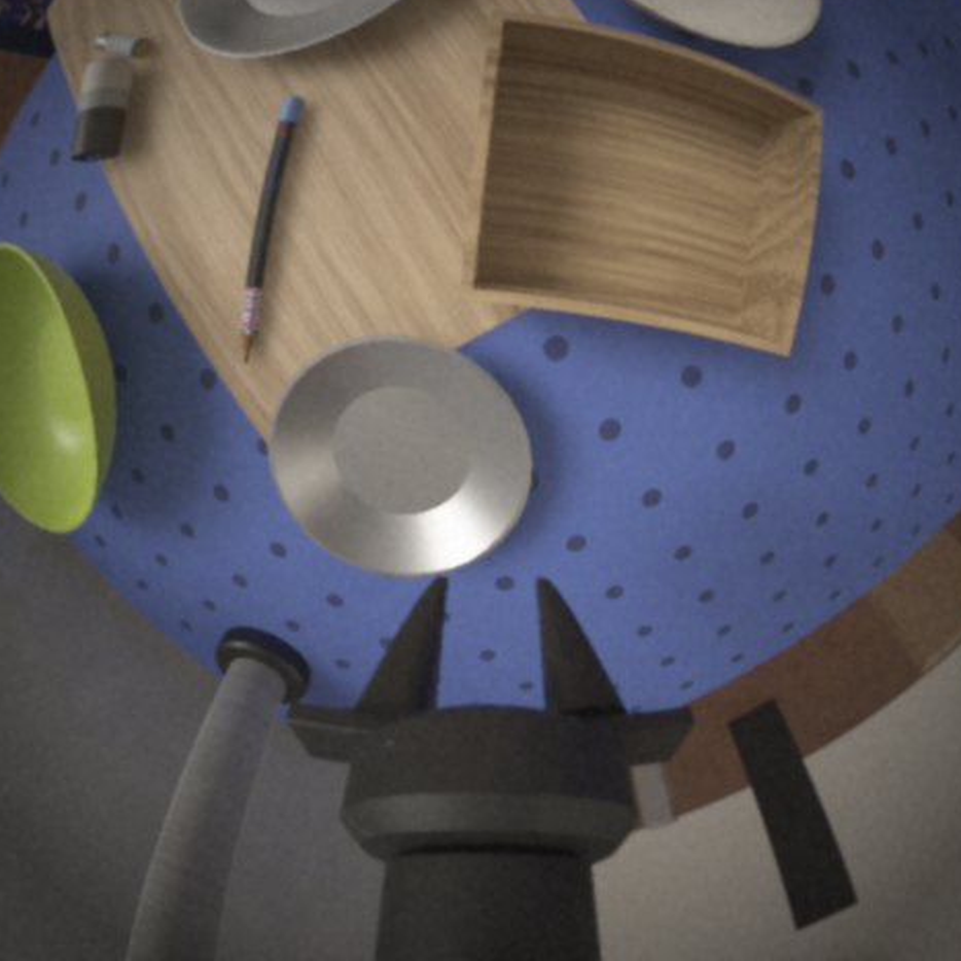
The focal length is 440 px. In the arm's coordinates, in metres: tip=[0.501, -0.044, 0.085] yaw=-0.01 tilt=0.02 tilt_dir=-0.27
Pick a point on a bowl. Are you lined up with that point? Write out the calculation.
Bowl: at (33, 383)
Spot straight below the gripper: (490, 453)
Gap right in the picture ≈ -0.358 m
Gap up in the picture ≈ 0.059 m
Picture right, in the arm's axes = (cos(yaw), sin(yaw)) = (cos(-0.01), sin(-0.01)) = (1.000, -0.010)
Picture up, in the arm's axes = (-sin(yaw), cos(yaw)) = (0.010, 1.000)
Move = gap right * picture right + gap up * picture up = -0.358 * (1.000, -0.010) + 0.059 * (0.010, 1.000) = (-0.357, 0.063) m
Goal = tip + move = (0.501, -0.044) + (-0.357, 0.063) = (0.144, 0.019) m
Distance to move = sqrt((-0.357)^2 + 0.063^2) = 0.363 m
Lined up (within 0.02 m)? 0.363 >= 0.02, so no
